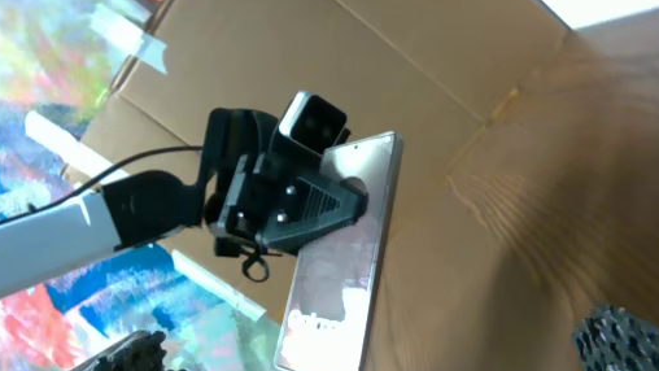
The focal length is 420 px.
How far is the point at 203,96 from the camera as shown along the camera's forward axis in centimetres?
82.8

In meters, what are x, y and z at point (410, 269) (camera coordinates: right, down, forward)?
(0.129, 0.132, 0.654)

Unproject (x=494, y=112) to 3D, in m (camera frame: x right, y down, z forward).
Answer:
(0.312, -0.138, 0.776)

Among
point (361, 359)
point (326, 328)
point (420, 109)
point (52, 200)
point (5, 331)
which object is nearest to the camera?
point (361, 359)

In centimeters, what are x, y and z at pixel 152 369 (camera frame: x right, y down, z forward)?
(-3.8, 4.0, 9.2)

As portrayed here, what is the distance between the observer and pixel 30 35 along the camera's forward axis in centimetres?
83.8

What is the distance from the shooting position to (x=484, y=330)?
395mm

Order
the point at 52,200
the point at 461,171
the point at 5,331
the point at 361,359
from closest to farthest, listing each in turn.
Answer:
the point at 361,359
the point at 461,171
the point at 52,200
the point at 5,331

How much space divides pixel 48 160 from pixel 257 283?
1.601ft

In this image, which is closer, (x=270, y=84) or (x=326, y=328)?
(x=326, y=328)

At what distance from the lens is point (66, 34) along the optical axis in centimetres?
83.1

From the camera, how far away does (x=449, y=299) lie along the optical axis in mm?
492

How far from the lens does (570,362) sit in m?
0.29

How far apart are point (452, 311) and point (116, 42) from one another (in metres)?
0.77

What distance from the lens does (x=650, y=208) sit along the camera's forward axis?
31.5 cm

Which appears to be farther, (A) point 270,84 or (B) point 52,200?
(B) point 52,200

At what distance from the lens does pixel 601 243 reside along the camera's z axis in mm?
336

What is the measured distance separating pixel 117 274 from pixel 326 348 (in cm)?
83.3

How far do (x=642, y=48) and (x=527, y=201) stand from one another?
9.00 inches

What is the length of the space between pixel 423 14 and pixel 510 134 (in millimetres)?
271

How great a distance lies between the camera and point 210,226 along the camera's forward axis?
1.287 feet

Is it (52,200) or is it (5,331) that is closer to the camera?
(52,200)

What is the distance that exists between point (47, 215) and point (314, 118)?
0.23 metres
